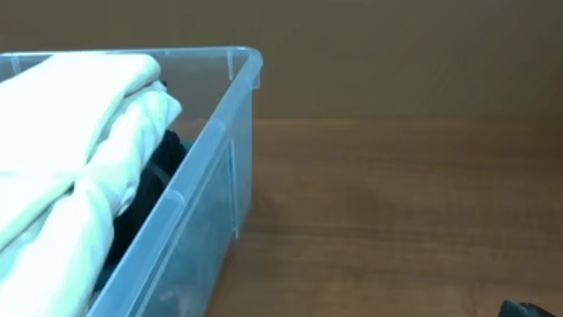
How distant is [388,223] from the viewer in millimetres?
436

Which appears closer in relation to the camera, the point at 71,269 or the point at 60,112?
the point at 71,269

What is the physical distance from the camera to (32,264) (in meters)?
0.223

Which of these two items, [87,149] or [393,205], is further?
[393,205]

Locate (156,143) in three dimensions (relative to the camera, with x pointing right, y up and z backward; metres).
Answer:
(-0.086, 0.011, -0.354)

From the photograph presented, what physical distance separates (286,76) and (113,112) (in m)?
0.308

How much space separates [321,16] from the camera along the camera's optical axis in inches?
22.38

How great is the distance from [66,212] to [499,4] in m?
0.478

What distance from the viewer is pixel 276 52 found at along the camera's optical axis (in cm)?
59.5

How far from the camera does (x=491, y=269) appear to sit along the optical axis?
0.381 metres

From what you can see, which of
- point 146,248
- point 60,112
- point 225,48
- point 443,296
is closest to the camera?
point 146,248

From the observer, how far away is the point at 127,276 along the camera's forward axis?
189 mm

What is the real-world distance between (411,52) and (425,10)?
4.8 cm

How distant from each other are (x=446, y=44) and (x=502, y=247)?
0.835 feet

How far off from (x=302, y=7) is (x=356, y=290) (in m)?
0.326

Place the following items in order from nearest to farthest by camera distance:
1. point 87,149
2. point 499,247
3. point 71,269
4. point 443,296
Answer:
point 71,269 → point 87,149 → point 443,296 → point 499,247

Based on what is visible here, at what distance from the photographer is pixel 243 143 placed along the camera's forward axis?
1.288 ft

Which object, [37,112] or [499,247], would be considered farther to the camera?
[499,247]

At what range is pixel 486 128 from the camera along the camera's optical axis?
578mm

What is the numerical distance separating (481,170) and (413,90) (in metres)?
0.138

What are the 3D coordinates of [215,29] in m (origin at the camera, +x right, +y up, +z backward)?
(-0.076, 0.149, -0.590)

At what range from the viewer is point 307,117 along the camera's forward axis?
633 millimetres

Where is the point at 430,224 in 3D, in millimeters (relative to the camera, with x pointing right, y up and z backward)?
(121, -54, -433)
